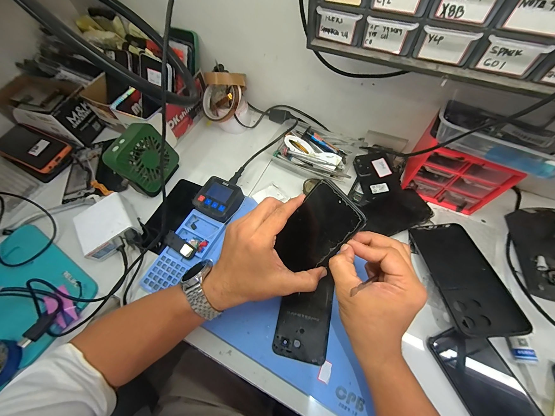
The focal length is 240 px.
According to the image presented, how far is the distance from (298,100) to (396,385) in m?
0.498

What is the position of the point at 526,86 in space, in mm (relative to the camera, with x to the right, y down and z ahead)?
(239, -117, 227)

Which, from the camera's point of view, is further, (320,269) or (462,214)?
(462,214)

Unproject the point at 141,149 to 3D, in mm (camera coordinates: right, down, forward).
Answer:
(-239, -103, 414)

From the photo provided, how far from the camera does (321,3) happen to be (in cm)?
25.4

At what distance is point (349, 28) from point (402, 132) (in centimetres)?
25.8

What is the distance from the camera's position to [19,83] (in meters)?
0.522

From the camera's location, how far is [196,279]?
296mm

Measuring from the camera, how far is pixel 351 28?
25.8 centimetres

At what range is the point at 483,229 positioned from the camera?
40.4cm

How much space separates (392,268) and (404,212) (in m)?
0.208

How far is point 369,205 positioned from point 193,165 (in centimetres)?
36.3

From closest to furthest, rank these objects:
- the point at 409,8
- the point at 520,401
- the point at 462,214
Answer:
the point at 409,8 → the point at 520,401 → the point at 462,214

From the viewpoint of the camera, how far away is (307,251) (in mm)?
347

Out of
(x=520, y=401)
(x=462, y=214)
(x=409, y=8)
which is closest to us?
(x=409, y=8)

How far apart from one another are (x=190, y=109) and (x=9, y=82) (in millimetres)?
393

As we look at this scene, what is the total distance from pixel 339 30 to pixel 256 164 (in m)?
0.273

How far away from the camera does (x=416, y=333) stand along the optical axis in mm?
345

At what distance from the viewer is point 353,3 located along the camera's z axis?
24.1cm

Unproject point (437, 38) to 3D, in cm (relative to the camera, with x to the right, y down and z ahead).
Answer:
(15.7, -16.7, 23.2)

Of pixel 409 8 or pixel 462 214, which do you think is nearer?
pixel 409 8

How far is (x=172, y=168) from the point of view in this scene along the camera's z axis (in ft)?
1.561

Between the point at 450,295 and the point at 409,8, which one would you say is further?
the point at 450,295
